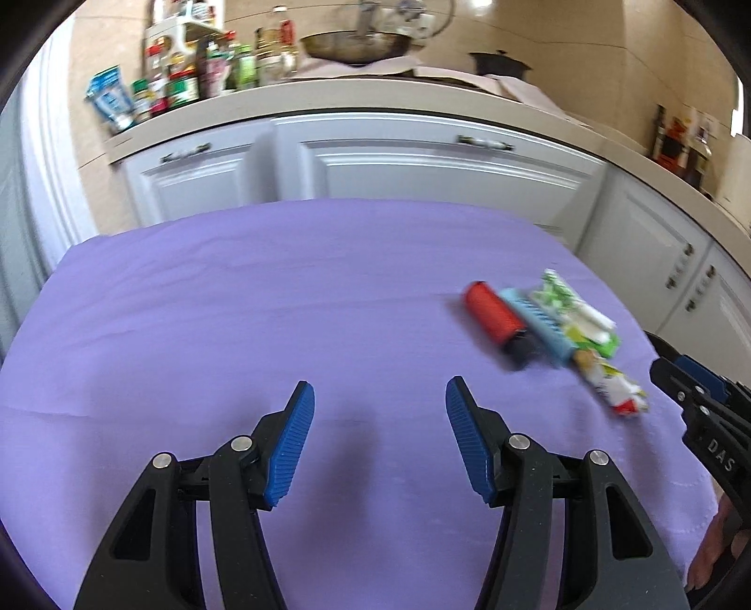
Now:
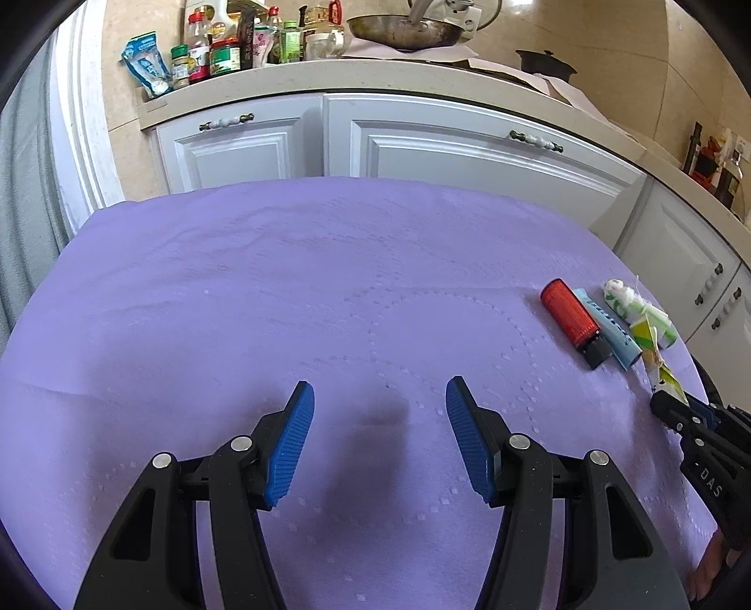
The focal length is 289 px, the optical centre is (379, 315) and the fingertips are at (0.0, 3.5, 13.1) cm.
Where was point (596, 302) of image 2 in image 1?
[528, 299]
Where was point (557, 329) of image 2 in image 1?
[480, 331]
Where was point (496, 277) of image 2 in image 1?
[418, 285]
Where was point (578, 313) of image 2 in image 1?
[500, 313]
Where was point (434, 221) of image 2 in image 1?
[364, 237]
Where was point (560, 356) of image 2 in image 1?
[480, 359]
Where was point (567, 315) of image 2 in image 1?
[488, 316]
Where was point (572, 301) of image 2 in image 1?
[495, 301]
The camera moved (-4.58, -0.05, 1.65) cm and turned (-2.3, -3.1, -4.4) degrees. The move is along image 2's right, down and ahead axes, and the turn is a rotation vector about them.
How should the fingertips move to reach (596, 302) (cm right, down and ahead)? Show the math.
Match in image 1: (528, 299)
Lens distortion: too large to triangulate
Depth by eye ≈ 20.3 cm
Right of the camera ≈ 19.3 cm
Down from the camera ≈ -1.2 cm
From the fingertips = (right, down, depth) - fingertips = (19.3, -1.2, 20.3) - (0.0, 3.5, 13.1) = (19.3, -4.7, 7.2) cm
Between the fingers? no
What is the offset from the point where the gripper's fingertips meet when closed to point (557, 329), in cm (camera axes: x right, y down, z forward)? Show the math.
Match in image 1: (480, 331)
Lens distortion: too large to triangulate
Depth by eye ≈ 17.9 cm
Right of the camera ≈ 12.8 cm
Down from the camera ≈ 1.0 cm
From the fingertips = (right, down, depth) - fingertips = (12.8, 1.0, 17.9) - (0.0, 3.5, 13.1) = (12.8, -2.5, 4.8) cm
Between the fingers? no
